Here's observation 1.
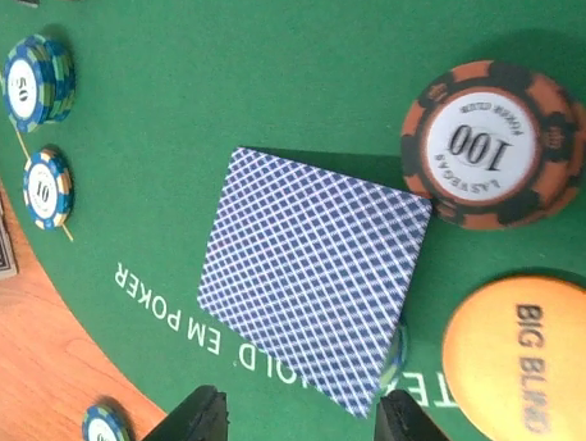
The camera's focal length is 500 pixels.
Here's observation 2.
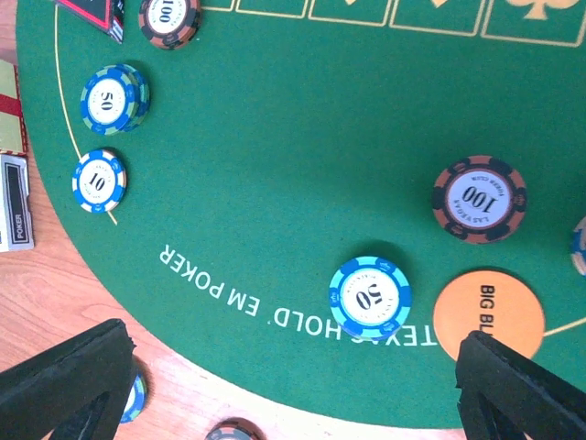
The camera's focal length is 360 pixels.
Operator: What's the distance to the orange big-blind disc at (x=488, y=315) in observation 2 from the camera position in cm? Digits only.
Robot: 17.1
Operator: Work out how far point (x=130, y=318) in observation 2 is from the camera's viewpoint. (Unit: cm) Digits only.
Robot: 23.0
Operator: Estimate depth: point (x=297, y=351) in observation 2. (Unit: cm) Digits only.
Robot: 19.9
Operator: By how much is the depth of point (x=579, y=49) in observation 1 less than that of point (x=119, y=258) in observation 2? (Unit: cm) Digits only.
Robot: 11.4
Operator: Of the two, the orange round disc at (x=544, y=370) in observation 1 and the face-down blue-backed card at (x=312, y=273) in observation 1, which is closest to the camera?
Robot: orange round disc
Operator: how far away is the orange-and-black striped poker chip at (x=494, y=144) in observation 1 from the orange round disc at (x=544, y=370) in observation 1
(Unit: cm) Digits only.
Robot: 5.8
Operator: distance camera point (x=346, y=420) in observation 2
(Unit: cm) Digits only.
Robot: 19.3
